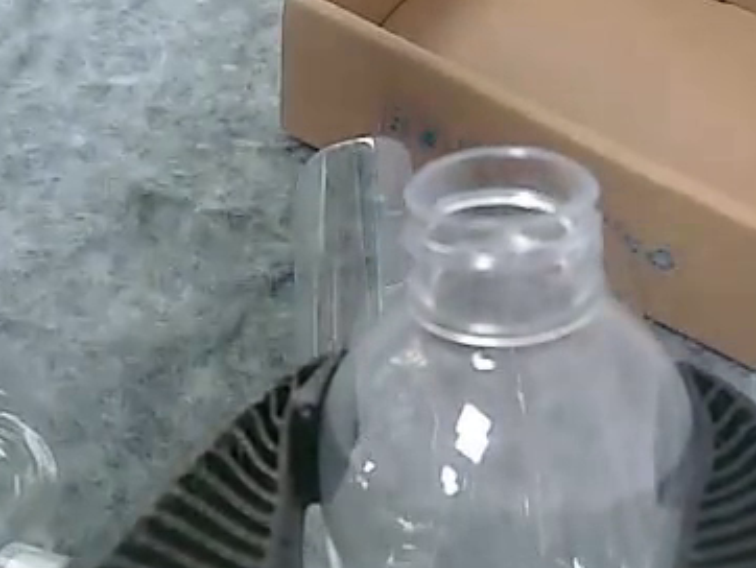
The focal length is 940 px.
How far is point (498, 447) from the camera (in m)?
0.102
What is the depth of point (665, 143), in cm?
29.2
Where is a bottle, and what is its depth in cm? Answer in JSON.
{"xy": [508, 424], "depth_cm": 10.3}
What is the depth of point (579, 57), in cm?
30.5
